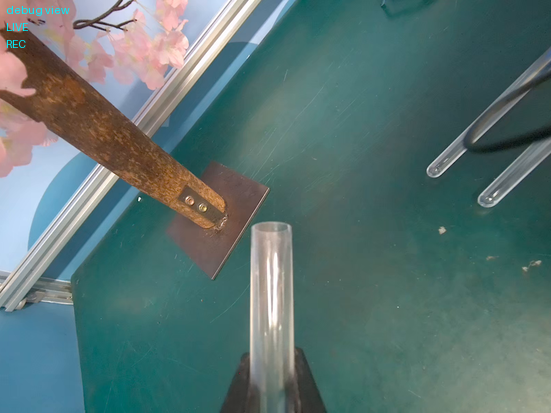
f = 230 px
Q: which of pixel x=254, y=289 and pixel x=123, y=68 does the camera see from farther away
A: Pixel x=123, y=68
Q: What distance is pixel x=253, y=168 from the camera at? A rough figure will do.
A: About 34 cm
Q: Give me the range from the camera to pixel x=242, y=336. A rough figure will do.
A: About 25 cm
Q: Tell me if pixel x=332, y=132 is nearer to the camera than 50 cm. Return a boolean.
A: True
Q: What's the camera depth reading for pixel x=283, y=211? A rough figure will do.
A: About 29 cm
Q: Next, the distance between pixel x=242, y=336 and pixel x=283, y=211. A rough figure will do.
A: About 14 cm
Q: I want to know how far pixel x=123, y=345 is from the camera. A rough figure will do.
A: About 32 cm
